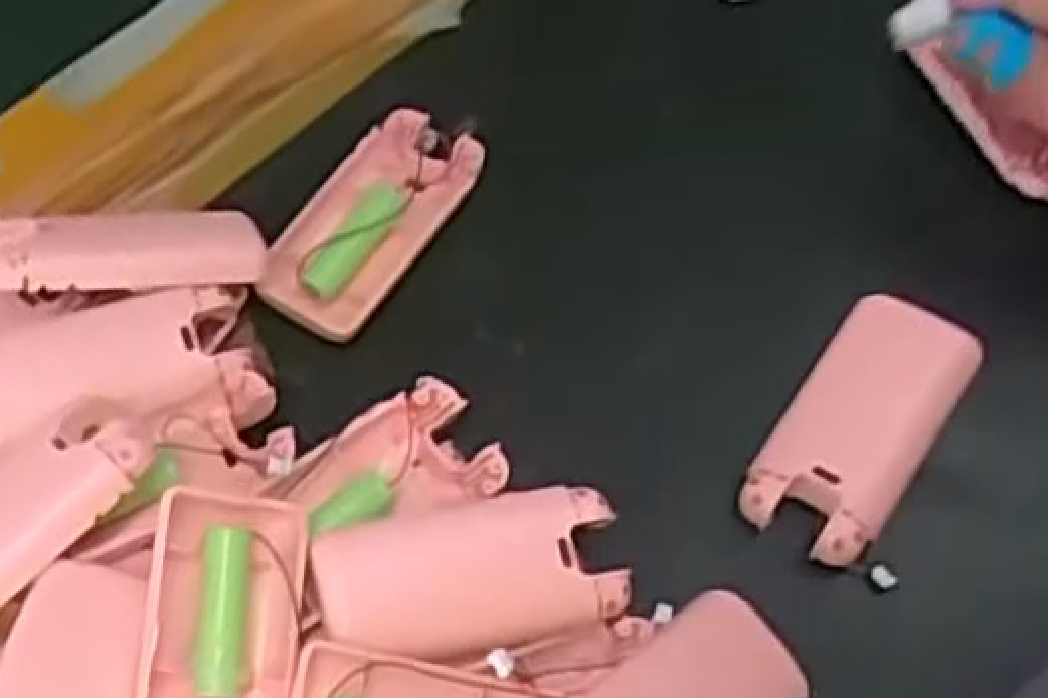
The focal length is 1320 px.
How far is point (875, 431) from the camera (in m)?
0.425
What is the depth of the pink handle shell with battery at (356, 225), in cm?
47.9
